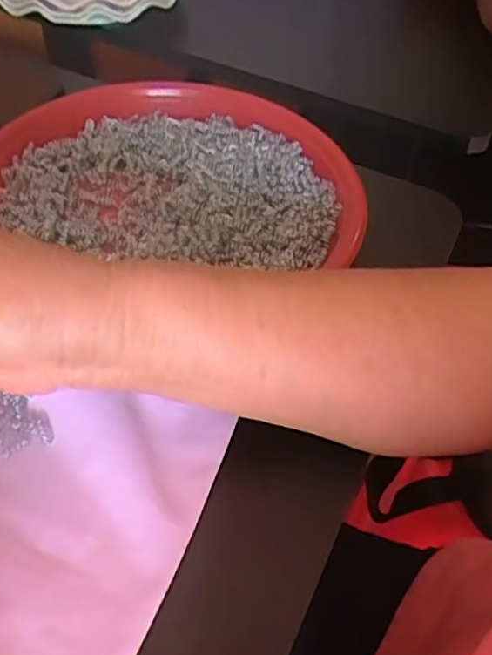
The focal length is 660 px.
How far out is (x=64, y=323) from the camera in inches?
9.24

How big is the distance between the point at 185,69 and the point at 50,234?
273mm

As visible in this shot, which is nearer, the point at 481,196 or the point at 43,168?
the point at 43,168

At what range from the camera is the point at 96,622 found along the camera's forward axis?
0.263 metres

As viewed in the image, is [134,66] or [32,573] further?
[134,66]

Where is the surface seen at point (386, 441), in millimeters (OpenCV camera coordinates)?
(64, 52, 298)

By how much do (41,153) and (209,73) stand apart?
0.208 meters

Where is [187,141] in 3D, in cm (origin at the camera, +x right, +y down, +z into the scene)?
(-3.9, -12.5, 44.3)

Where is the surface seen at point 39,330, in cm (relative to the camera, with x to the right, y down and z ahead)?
(-7.1, 0.1, 23.2)

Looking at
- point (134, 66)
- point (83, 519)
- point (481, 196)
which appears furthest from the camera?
point (481, 196)

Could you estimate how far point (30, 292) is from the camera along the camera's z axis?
0.227m

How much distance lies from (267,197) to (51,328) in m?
0.218

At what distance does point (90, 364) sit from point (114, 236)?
0.169 m

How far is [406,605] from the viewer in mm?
407

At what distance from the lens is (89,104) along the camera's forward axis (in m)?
0.466

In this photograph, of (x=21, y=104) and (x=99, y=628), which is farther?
(x=21, y=104)

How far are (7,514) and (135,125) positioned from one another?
0.923 ft

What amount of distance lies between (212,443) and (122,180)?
20.8cm

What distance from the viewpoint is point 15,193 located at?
0.411 meters

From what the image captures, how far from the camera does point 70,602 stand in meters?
0.268

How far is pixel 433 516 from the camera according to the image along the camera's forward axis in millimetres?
605

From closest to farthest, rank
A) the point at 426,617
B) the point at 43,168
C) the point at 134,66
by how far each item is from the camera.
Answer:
the point at 426,617, the point at 43,168, the point at 134,66

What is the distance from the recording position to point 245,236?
15.77 inches
